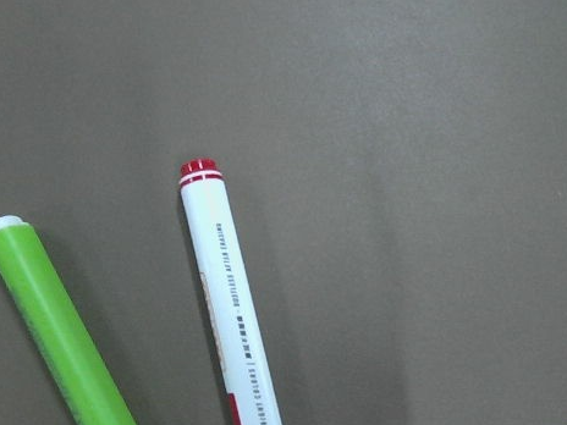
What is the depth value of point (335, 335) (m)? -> Depth: 0.196 m.
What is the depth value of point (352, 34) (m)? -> Depth: 0.228 m.
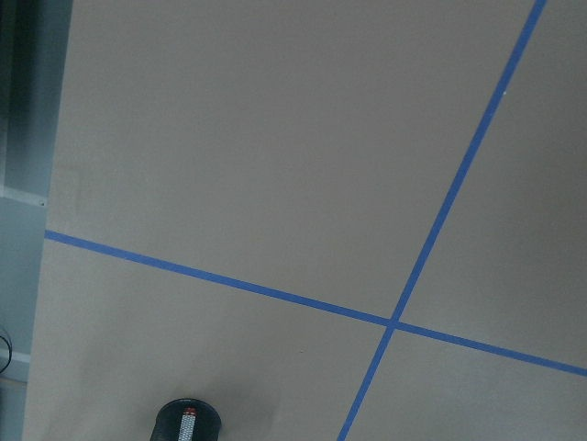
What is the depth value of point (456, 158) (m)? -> Depth: 0.431 m.
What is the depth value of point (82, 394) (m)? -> Depth: 0.530 m.
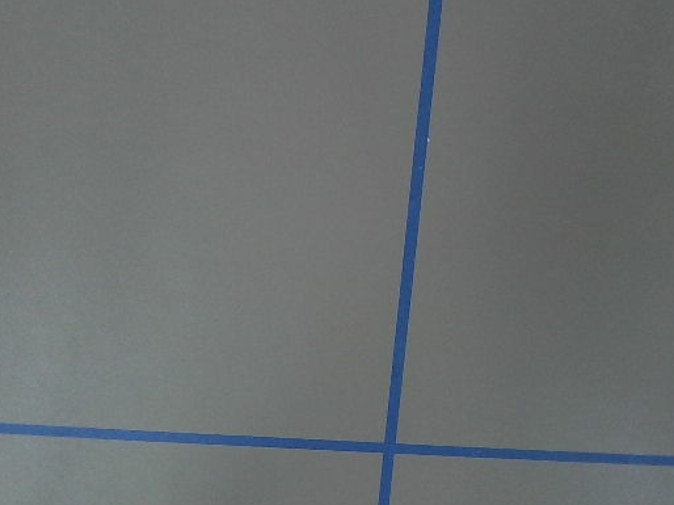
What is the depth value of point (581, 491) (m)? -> Depth: 0.563 m.
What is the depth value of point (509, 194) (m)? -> Depth: 0.489 m.
